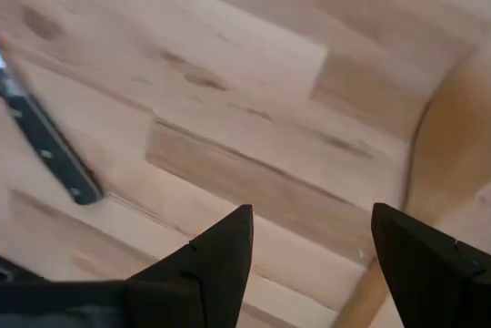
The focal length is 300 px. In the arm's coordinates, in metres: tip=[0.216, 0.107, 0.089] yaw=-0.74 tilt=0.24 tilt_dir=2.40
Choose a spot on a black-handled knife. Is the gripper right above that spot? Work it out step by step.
Black-handled knife: pixel (43, 137)
Where the gripper would land: (341, 139)
Offset right in the image ≈ -0.237 m
Offset up in the image ≈ -0.008 m
Image right, in the arm's axes = (cos(yaw), sin(yaw)) = (cos(-0.74), sin(-0.74)) = (0.738, -0.674)
Image up, in the arm's axes = (-sin(yaw), cos(yaw)) = (0.674, 0.738)
Move = offset right · image right + offset up · image up = -0.237 · (0.738, -0.674) + (-0.008) · (0.674, 0.738) = (-0.180, 0.154) m
New position = tip + move = (0.216, 0.107) + (-0.180, 0.154) = (0.036, 0.261) m
Distance to move = √((-0.180)² + 0.154²) = 0.237 m
Lined up (within 0.02 m)? 0.237 ≥ 0.02, so no
